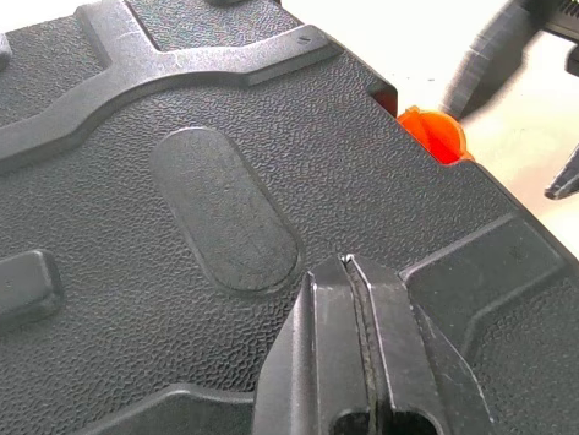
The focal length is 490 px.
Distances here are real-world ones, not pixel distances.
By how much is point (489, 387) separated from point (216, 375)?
0.197 ft

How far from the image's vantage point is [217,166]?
14.3 cm

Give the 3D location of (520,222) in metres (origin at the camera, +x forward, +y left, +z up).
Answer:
(0.126, -0.062, -0.001)

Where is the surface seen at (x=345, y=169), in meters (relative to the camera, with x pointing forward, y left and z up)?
(0.142, -0.016, 0.014)

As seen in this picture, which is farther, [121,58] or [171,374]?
[121,58]

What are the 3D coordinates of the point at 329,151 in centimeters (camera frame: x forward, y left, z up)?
(14.7, -1.2, 2.0)

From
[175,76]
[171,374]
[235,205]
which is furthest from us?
[175,76]

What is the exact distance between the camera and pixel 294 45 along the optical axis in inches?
6.96

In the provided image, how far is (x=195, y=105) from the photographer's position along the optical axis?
161 millimetres

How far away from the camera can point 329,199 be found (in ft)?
0.443

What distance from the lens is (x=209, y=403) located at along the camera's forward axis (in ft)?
0.313

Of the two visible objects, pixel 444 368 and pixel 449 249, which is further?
pixel 449 249

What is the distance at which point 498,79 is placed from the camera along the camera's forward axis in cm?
18.6

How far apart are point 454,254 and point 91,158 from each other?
10.9 centimetres

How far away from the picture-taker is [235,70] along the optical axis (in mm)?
168

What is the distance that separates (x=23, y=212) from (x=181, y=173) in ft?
0.148

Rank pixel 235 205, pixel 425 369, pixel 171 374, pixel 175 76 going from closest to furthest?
pixel 425 369
pixel 171 374
pixel 235 205
pixel 175 76

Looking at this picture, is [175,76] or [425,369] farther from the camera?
[175,76]

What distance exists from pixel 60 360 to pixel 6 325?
0.017m

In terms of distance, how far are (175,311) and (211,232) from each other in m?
0.024

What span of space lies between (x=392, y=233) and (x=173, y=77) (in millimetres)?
93

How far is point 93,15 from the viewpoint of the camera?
0.195 m

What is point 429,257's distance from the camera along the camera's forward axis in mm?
121
